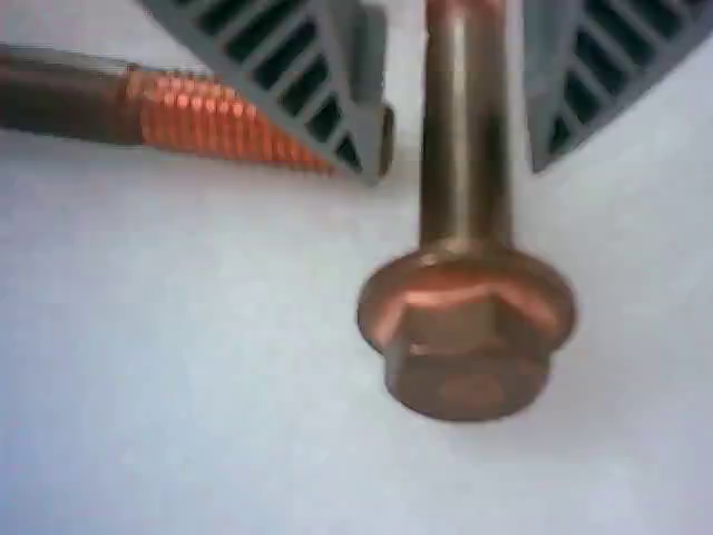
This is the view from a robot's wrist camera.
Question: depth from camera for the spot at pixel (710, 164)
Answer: approximately 13.9cm

